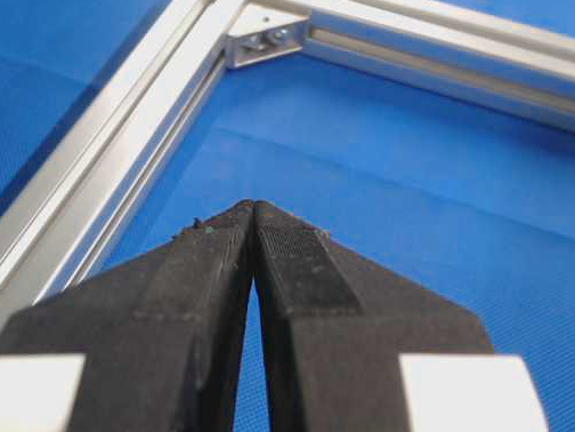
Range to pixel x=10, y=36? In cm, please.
34.3
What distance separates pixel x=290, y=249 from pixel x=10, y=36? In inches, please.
11.2
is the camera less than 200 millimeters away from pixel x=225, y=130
No
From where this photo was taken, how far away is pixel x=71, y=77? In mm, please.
329
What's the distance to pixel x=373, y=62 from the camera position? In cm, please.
34.4
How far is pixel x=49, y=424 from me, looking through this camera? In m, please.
0.064
